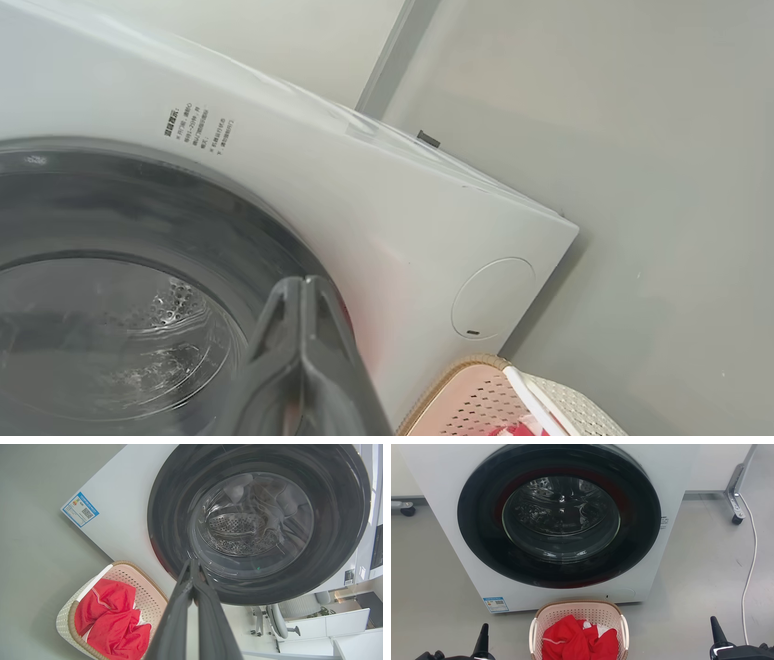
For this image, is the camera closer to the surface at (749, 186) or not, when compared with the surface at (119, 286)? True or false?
false

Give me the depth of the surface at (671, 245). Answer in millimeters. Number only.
495

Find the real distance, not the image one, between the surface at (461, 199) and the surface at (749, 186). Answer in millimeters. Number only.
253

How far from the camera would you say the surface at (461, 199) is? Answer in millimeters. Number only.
481

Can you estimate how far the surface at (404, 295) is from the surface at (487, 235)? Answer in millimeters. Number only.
110

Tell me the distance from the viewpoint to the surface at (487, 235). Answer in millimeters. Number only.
510

